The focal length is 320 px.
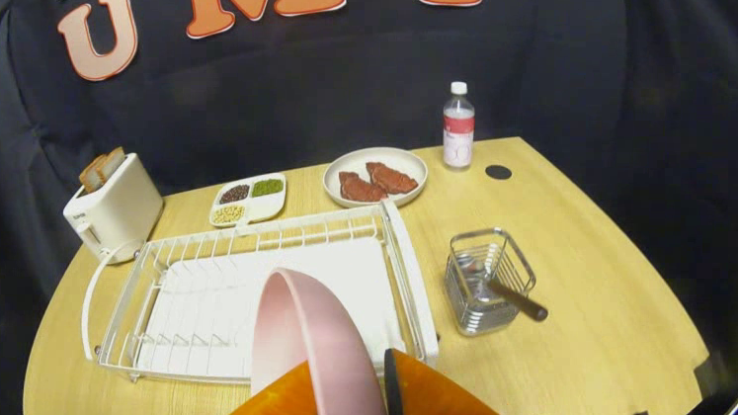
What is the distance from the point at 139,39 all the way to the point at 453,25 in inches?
27.93

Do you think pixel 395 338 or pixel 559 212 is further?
pixel 559 212

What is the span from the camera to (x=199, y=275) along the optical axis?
446mm

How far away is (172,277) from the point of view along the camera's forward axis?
1.458 feet

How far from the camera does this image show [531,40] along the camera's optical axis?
0.608m

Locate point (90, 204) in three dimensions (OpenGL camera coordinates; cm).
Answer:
(-47.6, 1.4, -40.2)

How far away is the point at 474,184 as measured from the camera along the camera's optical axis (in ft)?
1.944

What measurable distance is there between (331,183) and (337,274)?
252 mm

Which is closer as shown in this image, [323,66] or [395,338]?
[395,338]

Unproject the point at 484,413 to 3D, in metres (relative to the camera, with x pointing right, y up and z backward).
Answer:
(0.038, -0.075, -0.079)

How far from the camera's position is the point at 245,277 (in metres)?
0.441

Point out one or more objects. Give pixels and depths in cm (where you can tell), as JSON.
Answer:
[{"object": "pink round plate", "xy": [319, 366], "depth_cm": 9.4}, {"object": "dark-handled spoon", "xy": [512, 298]}, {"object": "white wire dish rack", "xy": [210, 306]}]

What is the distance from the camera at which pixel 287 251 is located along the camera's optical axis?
1.563 ft

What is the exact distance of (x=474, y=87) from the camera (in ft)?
2.285

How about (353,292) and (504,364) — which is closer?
(504,364)

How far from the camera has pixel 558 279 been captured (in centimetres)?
37.2

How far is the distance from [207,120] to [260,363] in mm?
673

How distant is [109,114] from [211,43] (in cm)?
36.2
